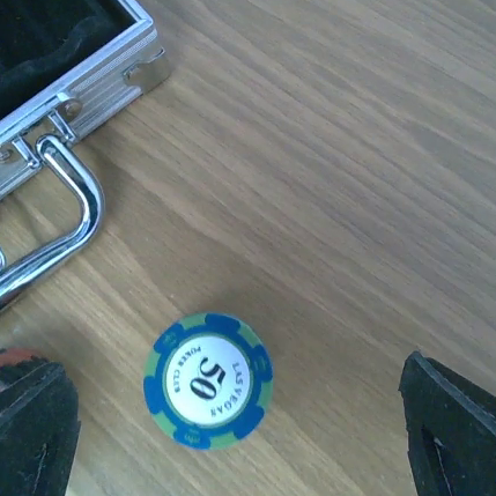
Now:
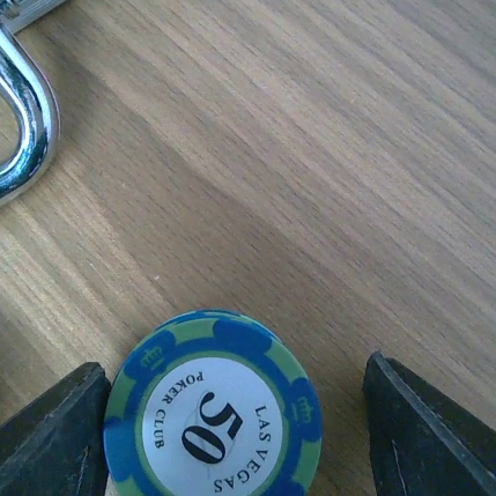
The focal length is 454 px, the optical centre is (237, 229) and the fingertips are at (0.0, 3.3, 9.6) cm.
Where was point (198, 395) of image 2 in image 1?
[198, 360]
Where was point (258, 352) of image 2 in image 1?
[233, 331]
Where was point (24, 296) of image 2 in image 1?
[88, 315]
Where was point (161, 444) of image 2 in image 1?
[178, 390]
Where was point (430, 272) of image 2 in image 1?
[346, 278]
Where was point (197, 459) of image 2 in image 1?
[199, 397]
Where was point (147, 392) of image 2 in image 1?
[168, 360]
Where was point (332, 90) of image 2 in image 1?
[276, 167]
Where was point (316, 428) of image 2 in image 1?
[269, 374]
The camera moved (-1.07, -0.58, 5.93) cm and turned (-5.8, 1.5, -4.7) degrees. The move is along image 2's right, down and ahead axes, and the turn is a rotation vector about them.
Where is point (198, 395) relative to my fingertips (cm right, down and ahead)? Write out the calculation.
In image 1: (198, 360)
Lens distortion: small
Corrected for the turn = (198, 360) rotated by (5.8, -1.5, 4.7) degrees = (179, 308)
Disparity in y = 308 − 395 = -87 px
Pixels from centre = 308 − 229 = 79 px
Depth = (focal length × move down − pixels from centre × move ahead) ÷ disparity = (454 × (-0.58) − 79 × 5.93) ÷ (-87) = (-263.32 − 468.47) ÷ (-87) = -731.79 ÷ (-87) = 8.4 cm
Right of the camera = (x − centre x) × depth ÷ focal length = (198 − 237) × 8.4 ÷ 454 = -0.7 cm
Down from the camera = (y − centre y) × depth ÷ focal length = (395 − 229) × 8.4 ÷ 454 = 3.1 cm
Offset = (right, down, depth) − fingertips = (-0.7, 3.1, 8.4) − (0.0, 3.3, 9.6) = (-0.7, -0.2, -1.2) cm
If I closed now, would that point be between the fingertips? yes
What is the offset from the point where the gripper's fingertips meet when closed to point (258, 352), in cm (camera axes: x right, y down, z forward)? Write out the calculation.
In image 1: (233, 331)
Lens distortion: small
Corrected for the turn = (233, 331) rotated by (5.8, -1.5, 4.7) degrees = (215, 283)
Disparity in y = 283 − 352 = -69 px
Pixels from centre = 283 − 229 = 54 px
Depth = (focal length × move down − pixels from centre × move ahead) ÷ disparity = (454 × (-0.58) − 54 × 5.93) ÷ (-69) = (-263.32 − 320.22) ÷ (-69) = -583.54 ÷ (-69) = 8.5 cm
Right of the camera = (x − centre x) × depth ÷ focal length = (258 − 237) × 8.5 ÷ 454 = 0.4 cm
Down from the camera = (y − centre y) × depth ÷ focal length = (352 − 229) × 8.5 ÷ 454 = 2.3 cm
Offset = (right, down, depth) − fingertips = (0.4, 2.3, 8.5) − (0.0, 3.3, 9.6) = (0.4, -1.0, -1.1) cm
If I closed now, would that point be between the fingertips? maybe
